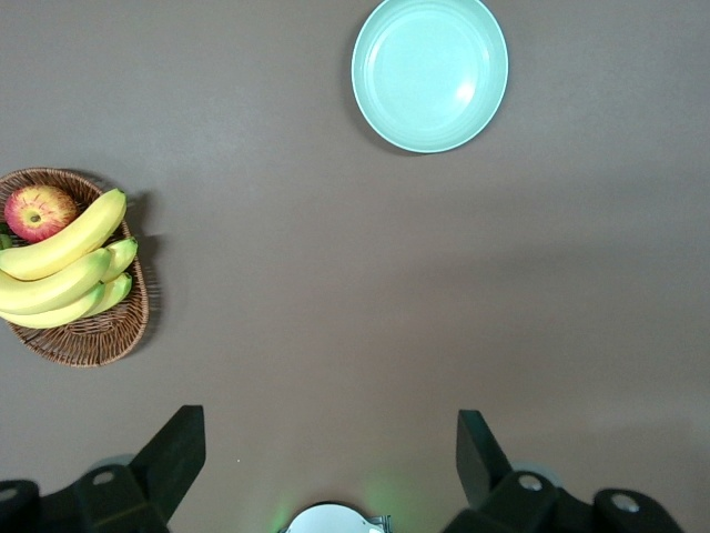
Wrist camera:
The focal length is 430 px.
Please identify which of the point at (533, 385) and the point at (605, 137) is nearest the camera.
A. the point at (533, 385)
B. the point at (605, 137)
B
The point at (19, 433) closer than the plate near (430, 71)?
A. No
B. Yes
A
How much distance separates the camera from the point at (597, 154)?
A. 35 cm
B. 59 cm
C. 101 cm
B
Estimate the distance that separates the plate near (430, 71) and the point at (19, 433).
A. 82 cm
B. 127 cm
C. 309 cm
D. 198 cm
A
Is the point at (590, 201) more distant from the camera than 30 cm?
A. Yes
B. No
A
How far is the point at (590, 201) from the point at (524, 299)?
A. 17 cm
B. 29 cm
A
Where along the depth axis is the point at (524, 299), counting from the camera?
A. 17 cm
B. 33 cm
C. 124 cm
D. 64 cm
D
